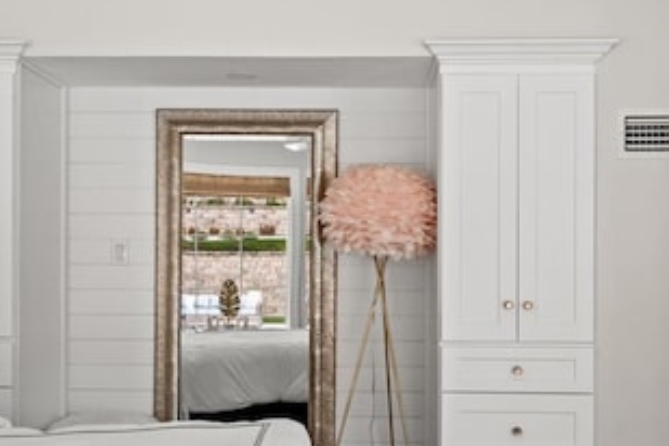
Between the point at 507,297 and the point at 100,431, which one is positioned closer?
the point at 100,431

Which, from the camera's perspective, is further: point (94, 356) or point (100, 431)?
point (94, 356)

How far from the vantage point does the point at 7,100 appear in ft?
12.4

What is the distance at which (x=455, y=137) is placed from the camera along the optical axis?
3.75m

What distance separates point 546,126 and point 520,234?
1.52ft

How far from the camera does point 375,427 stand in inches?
168

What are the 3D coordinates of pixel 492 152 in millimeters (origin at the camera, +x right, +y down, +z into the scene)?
(660, -291, 3737)

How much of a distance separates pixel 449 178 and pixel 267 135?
1.05 m

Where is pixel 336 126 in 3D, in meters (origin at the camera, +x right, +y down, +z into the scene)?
(0.01, -0.46, 4.36)

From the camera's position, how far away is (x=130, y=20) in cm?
387

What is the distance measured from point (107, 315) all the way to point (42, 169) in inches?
29.9

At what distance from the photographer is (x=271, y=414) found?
4377 mm

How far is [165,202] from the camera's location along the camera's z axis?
14.3 ft

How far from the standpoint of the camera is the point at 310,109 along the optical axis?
437 centimetres

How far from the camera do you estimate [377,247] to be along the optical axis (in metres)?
3.88

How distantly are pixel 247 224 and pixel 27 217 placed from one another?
1.02 metres

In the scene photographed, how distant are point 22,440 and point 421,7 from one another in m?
2.42

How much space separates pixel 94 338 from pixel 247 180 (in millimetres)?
1082

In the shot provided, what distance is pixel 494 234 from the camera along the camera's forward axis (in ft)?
12.2

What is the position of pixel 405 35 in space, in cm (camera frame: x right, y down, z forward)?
(30, -79, 385)

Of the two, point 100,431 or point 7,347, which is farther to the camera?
point 7,347
